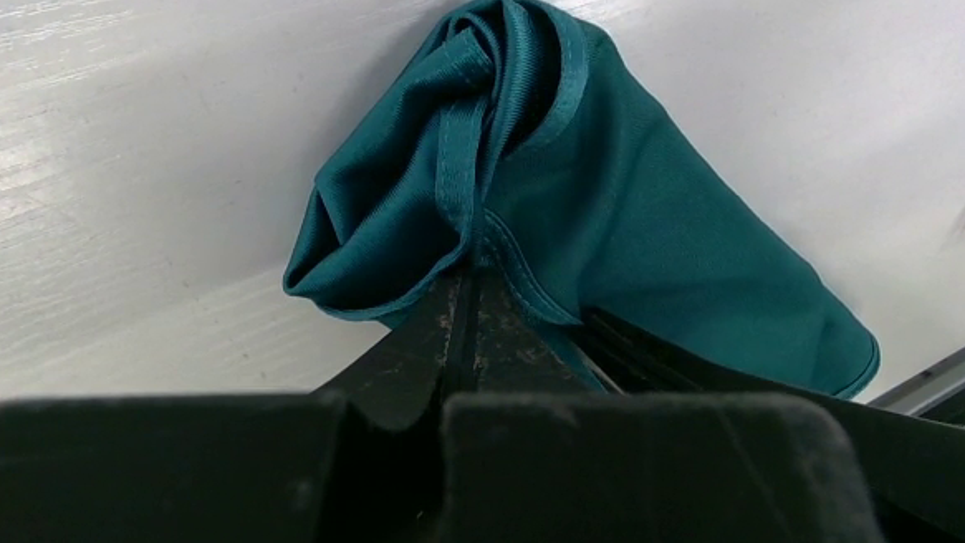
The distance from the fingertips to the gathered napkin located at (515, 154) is 2.9 centimeters.
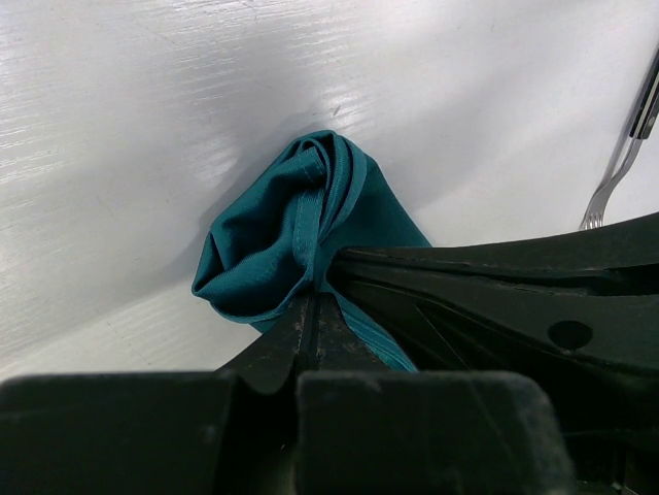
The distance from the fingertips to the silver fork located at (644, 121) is 27.1 centimeters.
